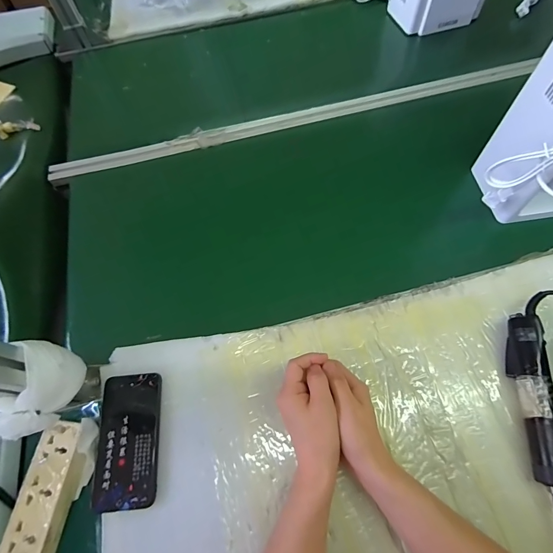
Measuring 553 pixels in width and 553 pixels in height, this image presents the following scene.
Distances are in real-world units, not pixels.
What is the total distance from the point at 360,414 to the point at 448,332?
0.661 feet

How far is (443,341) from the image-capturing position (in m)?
0.463

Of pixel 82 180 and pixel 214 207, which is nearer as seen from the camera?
pixel 82 180

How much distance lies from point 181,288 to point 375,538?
60.2 cm

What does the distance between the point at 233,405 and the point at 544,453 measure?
0.376m

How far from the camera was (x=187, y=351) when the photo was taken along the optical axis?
0.468 meters

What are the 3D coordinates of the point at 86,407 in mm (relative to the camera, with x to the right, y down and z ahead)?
(-269, 186, 465)

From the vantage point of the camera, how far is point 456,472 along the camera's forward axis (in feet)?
1.314

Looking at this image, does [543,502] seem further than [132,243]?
No

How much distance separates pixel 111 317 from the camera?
69.0 centimetres

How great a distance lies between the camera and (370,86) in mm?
991

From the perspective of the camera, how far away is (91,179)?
66.4 centimetres

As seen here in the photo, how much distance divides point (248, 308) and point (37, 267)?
444 mm

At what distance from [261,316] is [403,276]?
355 millimetres

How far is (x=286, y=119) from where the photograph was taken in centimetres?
70.2

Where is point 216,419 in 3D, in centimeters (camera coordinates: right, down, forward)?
(-8.0, 19.0, 43.7)

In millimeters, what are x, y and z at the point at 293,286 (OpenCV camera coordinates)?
(44, 25, 838)

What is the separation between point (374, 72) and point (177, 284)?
832 mm

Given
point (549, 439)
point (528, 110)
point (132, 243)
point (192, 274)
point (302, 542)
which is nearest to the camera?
point (302, 542)

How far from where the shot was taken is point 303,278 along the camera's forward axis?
83.3cm

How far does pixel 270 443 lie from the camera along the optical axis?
0.423 meters

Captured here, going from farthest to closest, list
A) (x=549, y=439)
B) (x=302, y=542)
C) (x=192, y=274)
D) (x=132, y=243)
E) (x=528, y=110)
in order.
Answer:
(x=192, y=274), (x=132, y=243), (x=528, y=110), (x=549, y=439), (x=302, y=542)

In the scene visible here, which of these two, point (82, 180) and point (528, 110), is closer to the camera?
point (528, 110)
